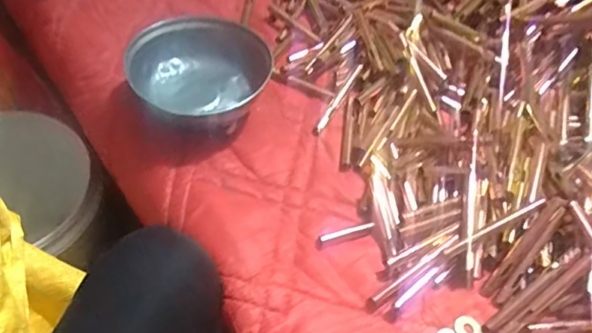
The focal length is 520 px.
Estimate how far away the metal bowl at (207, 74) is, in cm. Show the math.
Opposite edges: (123, 68), (272, 68)
True span ≈ 14.9 cm
Apparent span = 272 - 123 = 149 px
Depth = focal length * true span / apparent span = 520 * 14.9 / 149 = 52.0 cm
